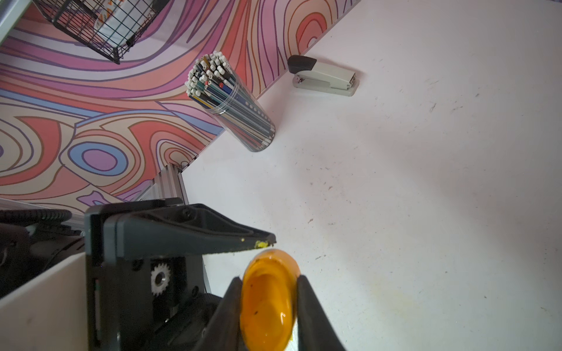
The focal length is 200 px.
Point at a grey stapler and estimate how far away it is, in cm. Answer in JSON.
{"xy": [317, 76], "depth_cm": 40.1}
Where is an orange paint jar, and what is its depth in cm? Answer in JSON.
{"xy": [268, 312], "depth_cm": 8.8}
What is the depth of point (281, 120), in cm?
45.5
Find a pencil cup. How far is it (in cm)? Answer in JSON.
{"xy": [241, 115], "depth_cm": 36.7}
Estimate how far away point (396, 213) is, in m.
0.285
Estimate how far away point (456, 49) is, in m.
0.329
